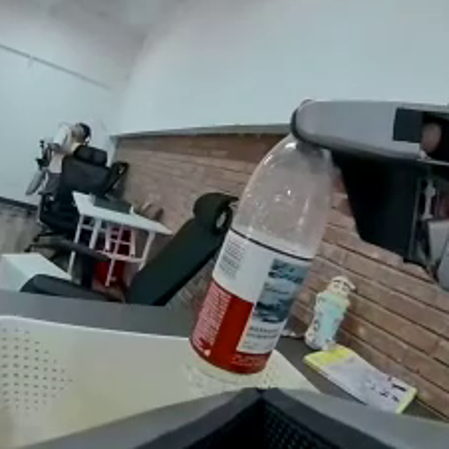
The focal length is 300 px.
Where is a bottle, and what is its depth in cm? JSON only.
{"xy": [281, 215], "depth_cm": 18.9}
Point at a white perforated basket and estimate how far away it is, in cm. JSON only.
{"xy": [24, 382], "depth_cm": 27.0}
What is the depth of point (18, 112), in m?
3.390
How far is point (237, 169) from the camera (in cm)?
154.6
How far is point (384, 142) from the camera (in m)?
0.151
